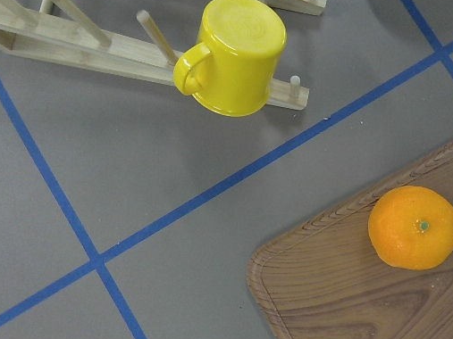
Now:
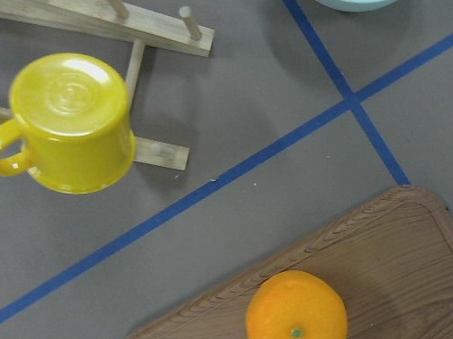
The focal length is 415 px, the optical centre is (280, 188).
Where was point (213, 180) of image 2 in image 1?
[326, 119]
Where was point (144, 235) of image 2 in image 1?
[268, 164]
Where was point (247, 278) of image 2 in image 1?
[360, 199]
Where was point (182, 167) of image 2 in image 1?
[303, 105]
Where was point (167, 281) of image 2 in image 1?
[289, 204]
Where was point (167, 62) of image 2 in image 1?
[285, 20]
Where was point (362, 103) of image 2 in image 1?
[450, 55]
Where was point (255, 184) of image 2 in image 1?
[362, 121]
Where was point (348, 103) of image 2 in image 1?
[439, 54]
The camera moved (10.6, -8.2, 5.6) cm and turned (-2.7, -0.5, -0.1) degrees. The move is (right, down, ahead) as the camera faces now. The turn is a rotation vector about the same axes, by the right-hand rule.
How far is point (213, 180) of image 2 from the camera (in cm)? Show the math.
Match in image 1: (326, 119)
Lens distortion: small
Corrected for the turn = (326, 119) rotated by (2.7, 0.5, 0.1) degrees = (330, 99)
Disparity in x = 330 - 213 = 117 px
Pixels from centre = 330 - 280 = 50 px
Depth = (focal length * move right - pixels from centre * move ahead) / disparity = (415 * 10.6 - 50 * 5.6) / 117 = (4399 - 280) / 117 = 4119 / 117 = 35.2 cm
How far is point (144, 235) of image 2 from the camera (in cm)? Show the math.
Match in image 1: (268, 164)
Lens distortion: small
Corrected for the turn = (268, 164) rotated by (2.7, 0.5, 0.1) degrees = (272, 144)
Disparity in x = 272 - 144 = 128 px
Pixels from centre = 272 - 280 = -8 px
Depth = (focal length * move right - pixels from centre * move ahead) / disparity = (415 * 10.6 - (-8) * 5.6) / 128 = (4399 - (-44.8)) / 128 = 4443.8 / 128 = 34.7 cm
